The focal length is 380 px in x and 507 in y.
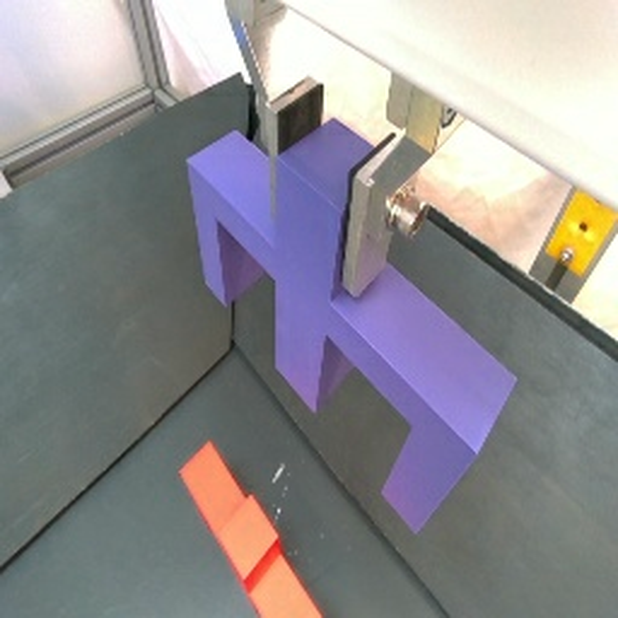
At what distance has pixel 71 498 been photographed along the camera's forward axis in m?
0.353

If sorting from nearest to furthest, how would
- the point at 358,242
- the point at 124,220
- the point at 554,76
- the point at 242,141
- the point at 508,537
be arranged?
the point at 554,76 < the point at 358,242 < the point at 242,141 < the point at 508,537 < the point at 124,220

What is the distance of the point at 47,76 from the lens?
2.232 ft

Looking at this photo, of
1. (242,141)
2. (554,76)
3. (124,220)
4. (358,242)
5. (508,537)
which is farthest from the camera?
(124,220)

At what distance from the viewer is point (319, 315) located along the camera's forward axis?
0.161m

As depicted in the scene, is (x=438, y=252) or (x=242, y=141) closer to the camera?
(x=242, y=141)

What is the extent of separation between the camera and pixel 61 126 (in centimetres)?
71.1

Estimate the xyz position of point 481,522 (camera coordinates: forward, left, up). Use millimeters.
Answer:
(302, -145, -128)

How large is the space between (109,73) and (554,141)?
2.890 ft

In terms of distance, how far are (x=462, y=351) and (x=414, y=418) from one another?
0.089 ft

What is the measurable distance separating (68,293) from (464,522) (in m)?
0.383

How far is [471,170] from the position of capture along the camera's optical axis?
0.374 m

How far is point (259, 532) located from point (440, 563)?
0.164 metres

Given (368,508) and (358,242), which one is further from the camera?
(368,508)

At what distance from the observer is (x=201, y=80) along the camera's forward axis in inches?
22.93

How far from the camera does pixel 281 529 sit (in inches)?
13.84

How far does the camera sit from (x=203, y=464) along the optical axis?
0.311 m

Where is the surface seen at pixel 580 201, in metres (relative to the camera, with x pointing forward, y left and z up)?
(0.295, -0.220, 0.065)

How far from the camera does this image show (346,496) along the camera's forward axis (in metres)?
0.367

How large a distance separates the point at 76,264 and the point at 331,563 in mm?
316

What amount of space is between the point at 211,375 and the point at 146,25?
588 mm

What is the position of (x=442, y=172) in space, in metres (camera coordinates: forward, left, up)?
(0.395, -0.148, 0.109)

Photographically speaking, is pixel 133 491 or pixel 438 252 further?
pixel 133 491
